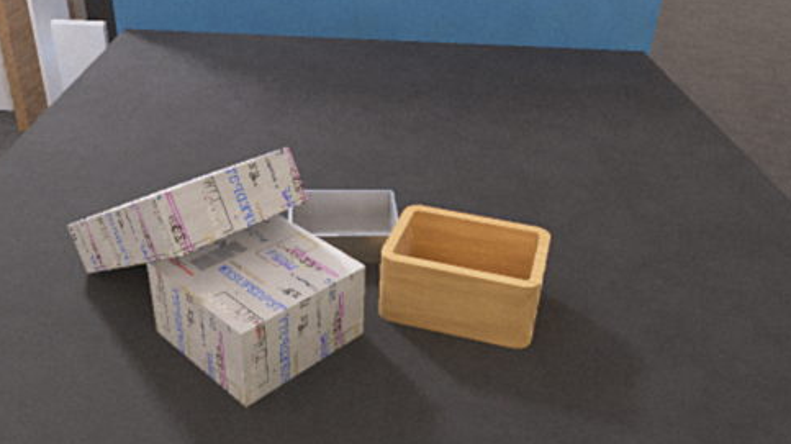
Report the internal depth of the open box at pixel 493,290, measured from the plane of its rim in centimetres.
Approx. 5 centimeters.
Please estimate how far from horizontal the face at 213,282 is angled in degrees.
Approx. 0°.
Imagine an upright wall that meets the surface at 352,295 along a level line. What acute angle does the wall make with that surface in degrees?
Approx. 0°.
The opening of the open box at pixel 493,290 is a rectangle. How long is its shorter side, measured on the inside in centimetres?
Approx. 7 centimeters.
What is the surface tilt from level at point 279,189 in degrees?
Approx. 59°.
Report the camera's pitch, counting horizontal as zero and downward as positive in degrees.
Approx. 31°.
